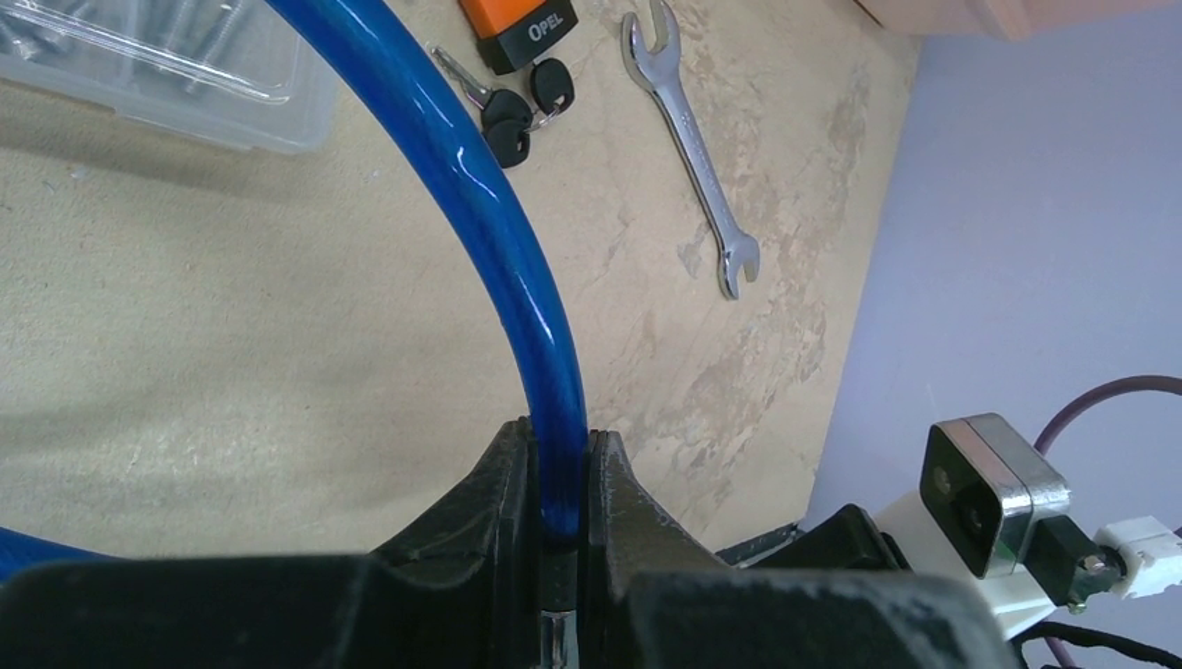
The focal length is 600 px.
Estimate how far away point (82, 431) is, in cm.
18.8
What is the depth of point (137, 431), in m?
0.198
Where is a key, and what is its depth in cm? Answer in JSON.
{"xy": [552, 84], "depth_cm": 27.3}
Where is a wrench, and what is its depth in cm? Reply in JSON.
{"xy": [654, 66], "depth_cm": 33.5}
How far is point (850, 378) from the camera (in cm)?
72.3
